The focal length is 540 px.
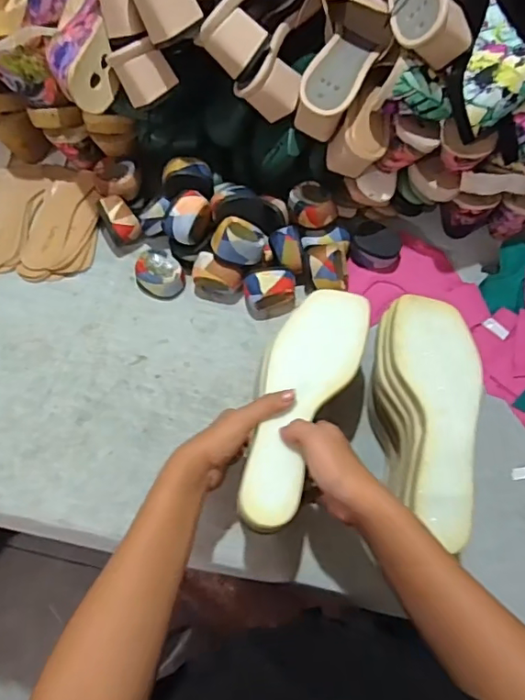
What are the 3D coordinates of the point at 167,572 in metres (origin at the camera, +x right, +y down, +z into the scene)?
(-0.069, 0.161, 0.403)

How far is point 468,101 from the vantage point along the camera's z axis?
19.98 inches

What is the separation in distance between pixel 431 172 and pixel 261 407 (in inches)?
14.22

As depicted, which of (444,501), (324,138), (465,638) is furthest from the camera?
(324,138)

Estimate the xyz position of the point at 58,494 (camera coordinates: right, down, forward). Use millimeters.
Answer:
(-212, 148, 573)

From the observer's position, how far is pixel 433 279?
0.69 meters

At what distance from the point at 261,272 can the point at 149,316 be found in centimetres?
14.9

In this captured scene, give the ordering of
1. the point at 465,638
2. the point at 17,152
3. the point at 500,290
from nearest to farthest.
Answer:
the point at 465,638 < the point at 500,290 < the point at 17,152

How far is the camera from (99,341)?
653mm

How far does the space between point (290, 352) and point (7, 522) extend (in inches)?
13.28

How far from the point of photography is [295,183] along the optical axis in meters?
0.66

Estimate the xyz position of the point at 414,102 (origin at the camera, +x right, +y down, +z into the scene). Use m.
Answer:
(0.154, -0.252, 0.537)

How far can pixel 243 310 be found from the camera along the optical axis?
26.75 inches

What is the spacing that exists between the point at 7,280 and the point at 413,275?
0.52m

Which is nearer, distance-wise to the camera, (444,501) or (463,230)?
(444,501)

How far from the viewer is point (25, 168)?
2.457 feet

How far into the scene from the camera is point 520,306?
0.64 metres

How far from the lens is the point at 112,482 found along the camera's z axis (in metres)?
0.59

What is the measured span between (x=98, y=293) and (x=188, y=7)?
33.7 cm

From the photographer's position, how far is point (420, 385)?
503 mm

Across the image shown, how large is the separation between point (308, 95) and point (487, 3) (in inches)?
8.00

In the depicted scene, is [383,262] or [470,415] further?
[383,262]
